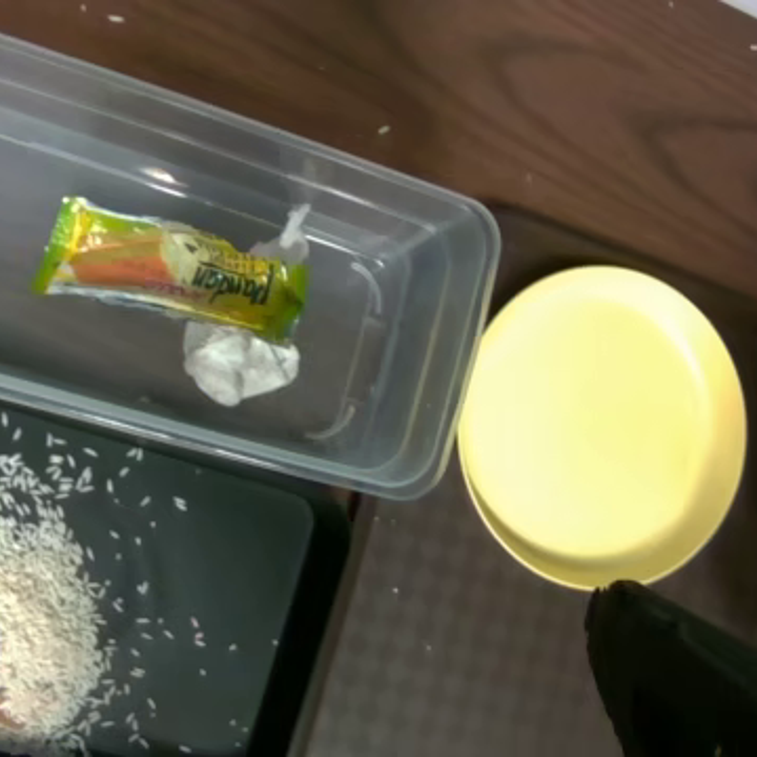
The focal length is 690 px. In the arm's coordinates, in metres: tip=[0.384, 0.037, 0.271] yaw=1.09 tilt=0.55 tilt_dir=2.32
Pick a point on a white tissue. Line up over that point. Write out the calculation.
White tissue: pixel (240, 366)
Going straight down, the gripper lands at: (177, 474)
Error right in the image ≈ 0.029 m
Error up in the image ≈ 0.056 m
Image right, in the arm's axes = (cos(yaw), sin(yaw)) = (cos(1.09), sin(1.09)) = (0.462, 0.887)
Image up, in the arm's axes = (-sin(yaw), cos(yaw)) = (-0.887, 0.462)
Move = error right × image right + error up × image up = 0.029 × (0.462, 0.887) + 0.056 × (-0.887, 0.462) = (-0.036, 0.052) m
New position = tip + move = (0.384, 0.037) + (-0.036, 0.052) = (0.348, 0.089) m
Distance to move = √((-0.036)² + 0.052²) = 0.063 m
Lined up to begin with (within 0.02 m)? 0.063 ≥ 0.02, so no
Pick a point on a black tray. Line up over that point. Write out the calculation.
Black tray: pixel (230, 707)
Going straight down, the gripper lands at: (177, 474)
Error right in the image ≈ 0.031 m
Error up in the image ≈ -0.126 m
Image right, in the arm's axes = (cos(yaw), sin(yaw)) = (cos(1.09), sin(1.09)) = (0.462, 0.887)
Image up, in the arm's axes = (-sin(yaw), cos(yaw)) = (-0.887, 0.462)
Move = error right × image right + error up × image up = 0.031 × (0.462, 0.887) + (-0.126) × (-0.887, 0.462) = (0.126, -0.031) m
New position = tip + move = (0.384, 0.037) + (0.126, -0.031) = (0.510, 0.006) m
Distance to move = √(0.126² + (-0.031)²) = 0.130 m
Lined up to begin with (within 0.02 m)? 0.130 ≥ 0.02, so no
